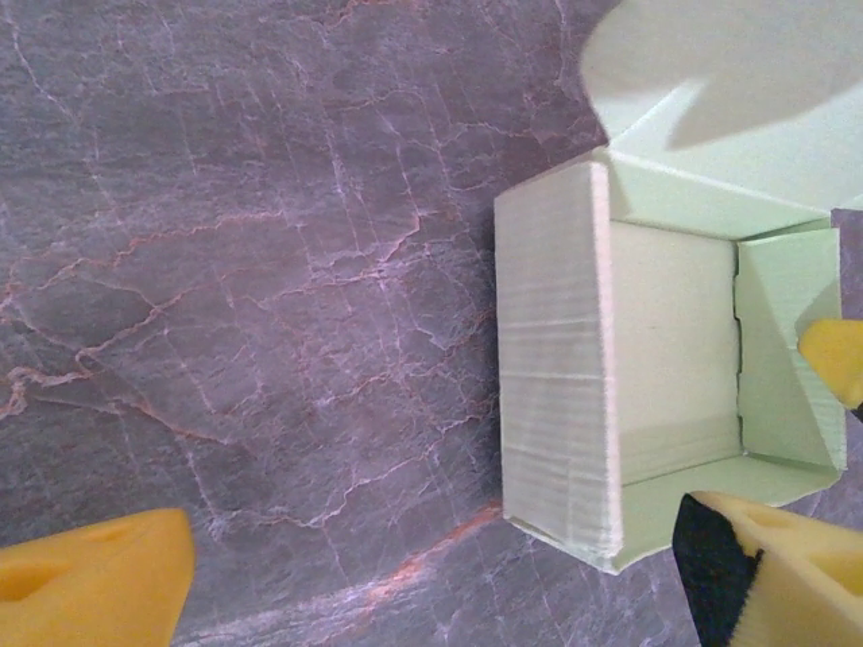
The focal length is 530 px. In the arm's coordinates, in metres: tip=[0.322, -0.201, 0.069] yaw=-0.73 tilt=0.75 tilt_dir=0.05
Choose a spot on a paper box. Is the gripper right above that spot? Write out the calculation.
Paper box: at (669, 259)
Going straight down, the gripper lands at: (315, 464)
Offset right in the picture ≈ 0.146 m
Offset up in the picture ≈ 0.065 m
Picture right, in the arm's axes = (cos(yaw), sin(yaw)) = (cos(-0.73), sin(-0.73)) = (0.745, -0.667)
Picture up, in the arm's axes = (-sin(yaw), cos(yaw)) = (0.667, 0.745)
Move = offset right × picture right + offset up × picture up = 0.146 × (0.745, -0.667) + 0.065 × (0.667, 0.745) = (0.152, -0.049) m
Goal = tip + move = (0.322, -0.201) + (0.152, -0.049) = (0.474, -0.250) m
Distance to move = √(0.152² + (-0.049)²) = 0.160 m
Lined up (within 0.02 m)? 0.160 ≥ 0.02, so no
